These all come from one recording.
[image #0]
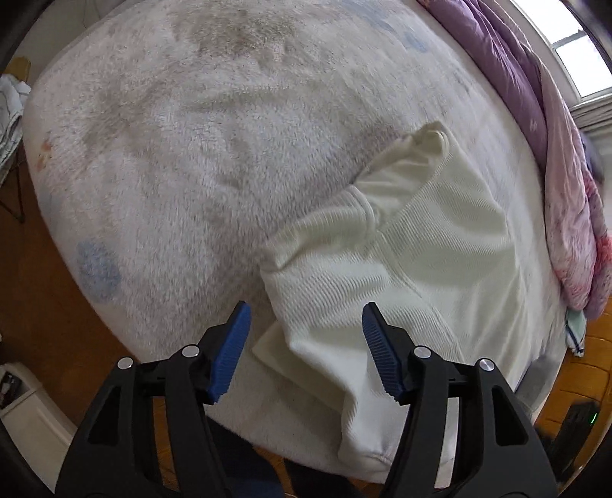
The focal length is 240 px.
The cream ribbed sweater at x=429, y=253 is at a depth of 0.185 m.
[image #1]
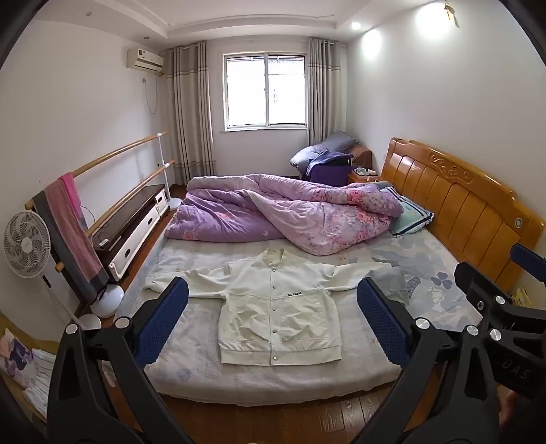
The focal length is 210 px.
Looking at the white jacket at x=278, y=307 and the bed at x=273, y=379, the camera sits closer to the bed.
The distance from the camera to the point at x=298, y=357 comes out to 0.656 m.
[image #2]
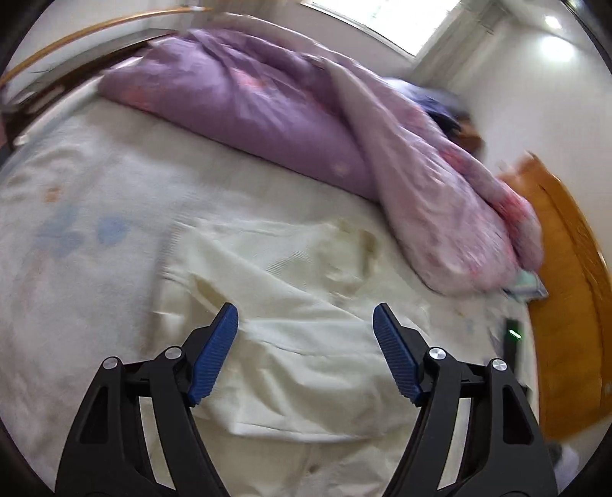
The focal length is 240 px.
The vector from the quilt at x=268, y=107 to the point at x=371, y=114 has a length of 0.233 m.
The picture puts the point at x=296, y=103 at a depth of 0.462 m.
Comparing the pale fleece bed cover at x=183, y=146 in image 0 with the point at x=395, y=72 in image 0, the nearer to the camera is the pale fleece bed cover at x=183, y=146 in image 0.
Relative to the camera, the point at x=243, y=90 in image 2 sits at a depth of 0.407 m.
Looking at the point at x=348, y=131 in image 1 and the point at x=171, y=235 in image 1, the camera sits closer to the point at x=171, y=235 in image 1.
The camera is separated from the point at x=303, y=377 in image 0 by 0.190 m.
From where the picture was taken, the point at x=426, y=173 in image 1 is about 1.375 m away.
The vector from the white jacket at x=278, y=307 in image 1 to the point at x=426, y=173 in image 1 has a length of 1.572 m.
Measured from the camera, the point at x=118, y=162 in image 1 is 1.903 m away.
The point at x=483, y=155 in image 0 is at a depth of 0.304 m.
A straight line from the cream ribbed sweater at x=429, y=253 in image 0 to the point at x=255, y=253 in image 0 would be 0.151 m long.
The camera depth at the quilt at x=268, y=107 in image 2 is 0.414 m.
